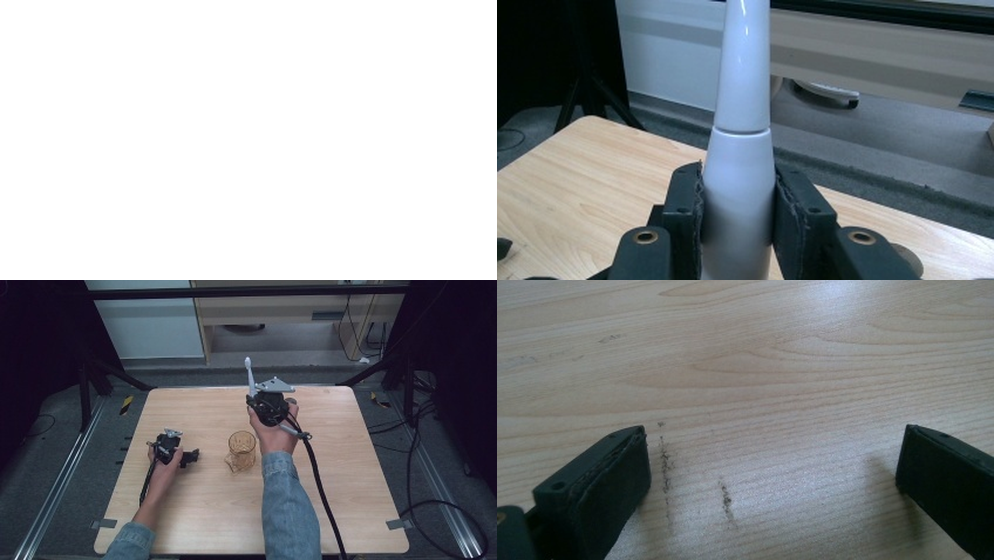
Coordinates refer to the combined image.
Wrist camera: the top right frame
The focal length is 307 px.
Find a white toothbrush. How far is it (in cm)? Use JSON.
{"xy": [739, 211], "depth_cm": 8.8}
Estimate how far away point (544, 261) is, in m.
0.347
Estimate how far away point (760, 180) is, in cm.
8.8
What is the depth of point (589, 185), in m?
0.438
